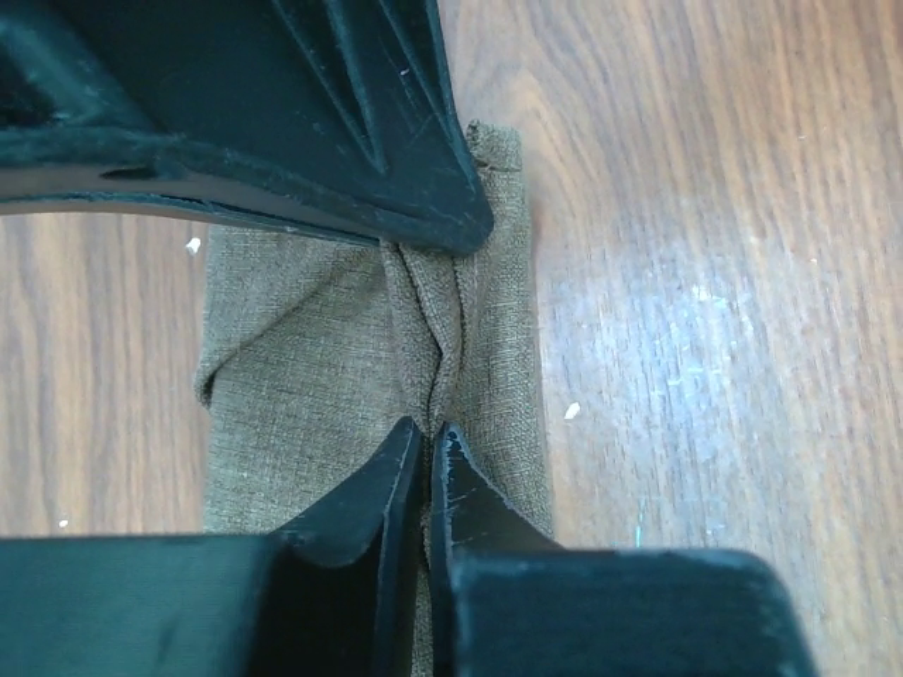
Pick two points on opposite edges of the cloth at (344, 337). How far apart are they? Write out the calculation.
True size ~ 10.0 cm
Edges: (202, 347), (533, 326)
Size in the image = sqrt((533 - 202)**2 + (347 - 326)**2) = 332 px
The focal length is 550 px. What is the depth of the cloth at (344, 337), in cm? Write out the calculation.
Depth = focal length * true size / size in the image = 550 * 10.0 / 332 = 16.6 cm
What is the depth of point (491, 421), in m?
0.158
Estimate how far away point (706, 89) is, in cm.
17.2
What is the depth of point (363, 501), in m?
0.090
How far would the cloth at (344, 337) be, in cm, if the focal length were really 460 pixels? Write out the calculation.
Depth = focal length * true size / size in the image = 460 * 10.0 / 332 = 13.9 cm
